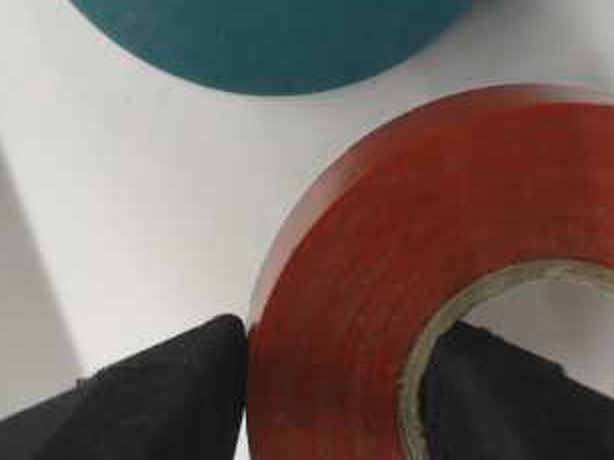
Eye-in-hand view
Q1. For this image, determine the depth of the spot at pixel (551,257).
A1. I'd estimate 0.140 m.

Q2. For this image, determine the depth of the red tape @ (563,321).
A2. I'd estimate 0.185 m.

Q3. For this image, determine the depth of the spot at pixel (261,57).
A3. I'd estimate 0.182 m.

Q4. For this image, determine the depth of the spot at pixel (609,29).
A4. I'd estimate 0.201 m.

